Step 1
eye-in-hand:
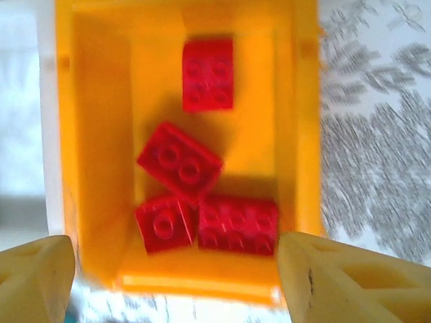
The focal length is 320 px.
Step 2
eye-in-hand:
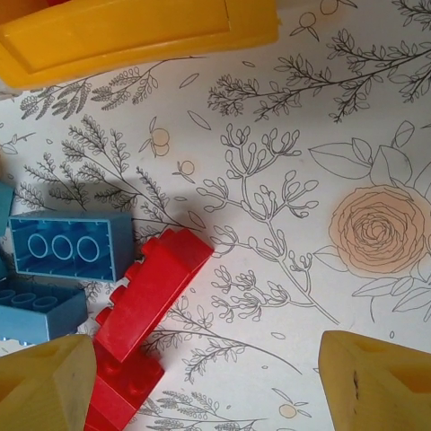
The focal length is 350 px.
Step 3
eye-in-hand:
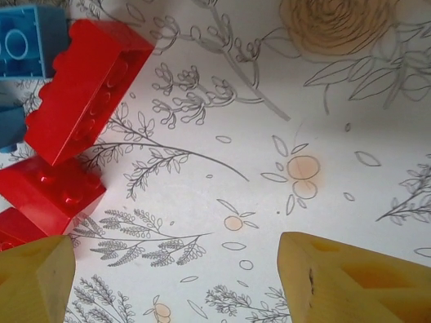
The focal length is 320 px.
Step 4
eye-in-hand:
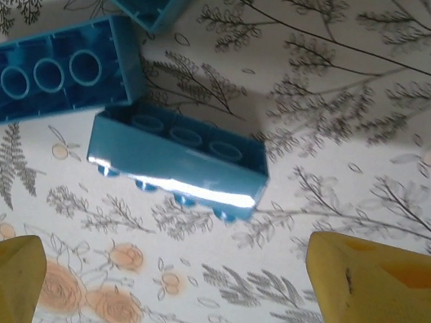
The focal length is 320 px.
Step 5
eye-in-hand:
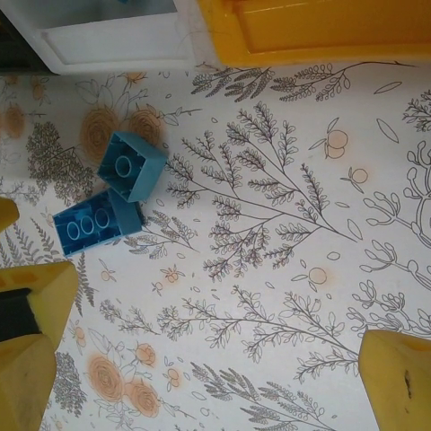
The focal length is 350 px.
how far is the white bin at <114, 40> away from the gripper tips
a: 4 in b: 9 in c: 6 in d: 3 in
c: 6 in

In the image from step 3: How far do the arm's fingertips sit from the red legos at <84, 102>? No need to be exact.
3 in

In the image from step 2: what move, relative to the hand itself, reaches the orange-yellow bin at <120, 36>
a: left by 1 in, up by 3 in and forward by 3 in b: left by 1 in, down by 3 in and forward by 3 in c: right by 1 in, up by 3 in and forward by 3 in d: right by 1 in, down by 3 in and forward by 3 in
a: left by 1 in, up by 3 in and forward by 3 in

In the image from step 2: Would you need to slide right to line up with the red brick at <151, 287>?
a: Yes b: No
b: No

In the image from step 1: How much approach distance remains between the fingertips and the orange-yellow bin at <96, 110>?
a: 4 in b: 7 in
a: 4 in

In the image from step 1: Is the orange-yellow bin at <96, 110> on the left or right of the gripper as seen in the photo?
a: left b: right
a: left

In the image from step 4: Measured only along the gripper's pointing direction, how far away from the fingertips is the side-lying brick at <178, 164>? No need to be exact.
1 in

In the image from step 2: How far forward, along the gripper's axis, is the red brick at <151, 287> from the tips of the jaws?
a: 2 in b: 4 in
a: 2 in

